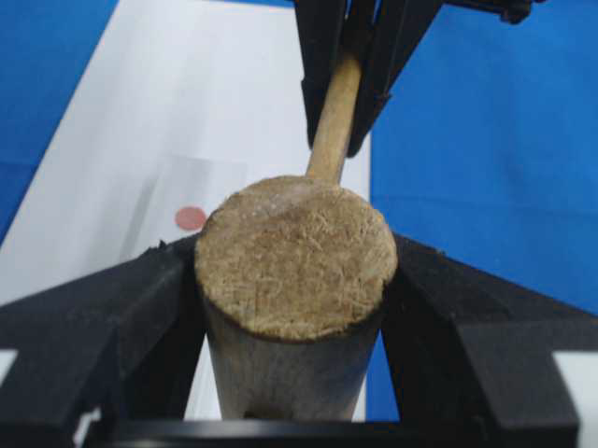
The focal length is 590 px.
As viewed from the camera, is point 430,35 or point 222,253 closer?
point 222,253

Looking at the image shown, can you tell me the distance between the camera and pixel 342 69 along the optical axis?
7.59 inches

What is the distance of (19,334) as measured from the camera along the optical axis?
0.300ft

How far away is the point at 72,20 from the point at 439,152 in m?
0.326

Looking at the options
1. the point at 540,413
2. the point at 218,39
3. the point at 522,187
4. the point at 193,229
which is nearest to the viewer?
the point at 540,413

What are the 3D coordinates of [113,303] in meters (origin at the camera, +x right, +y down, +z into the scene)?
(-0.030, 0.014, 0.101)

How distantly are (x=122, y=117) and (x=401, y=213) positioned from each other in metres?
0.212

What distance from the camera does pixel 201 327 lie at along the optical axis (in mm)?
140

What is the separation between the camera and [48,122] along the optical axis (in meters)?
0.428

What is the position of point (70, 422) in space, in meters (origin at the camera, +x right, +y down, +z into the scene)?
(-0.031, 0.029, 0.085)

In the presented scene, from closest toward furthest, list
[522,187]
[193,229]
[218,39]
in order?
[193,229] → [522,187] → [218,39]

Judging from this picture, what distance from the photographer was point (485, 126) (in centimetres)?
46.0

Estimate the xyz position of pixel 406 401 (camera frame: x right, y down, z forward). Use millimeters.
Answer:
(25, 38, 125)

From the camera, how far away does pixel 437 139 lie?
447 millimetres

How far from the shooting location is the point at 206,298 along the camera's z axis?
0.111 meters

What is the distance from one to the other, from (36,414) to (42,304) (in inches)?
0.80

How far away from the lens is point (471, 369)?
85 mm

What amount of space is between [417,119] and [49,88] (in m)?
0.282

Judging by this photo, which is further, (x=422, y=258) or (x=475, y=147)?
(x=475, y=147)

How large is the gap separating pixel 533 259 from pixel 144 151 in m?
0.271

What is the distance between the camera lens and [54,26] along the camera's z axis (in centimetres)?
49.7

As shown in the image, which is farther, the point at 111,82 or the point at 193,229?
the point at 111,82

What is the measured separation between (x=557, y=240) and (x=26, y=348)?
37.7 cm
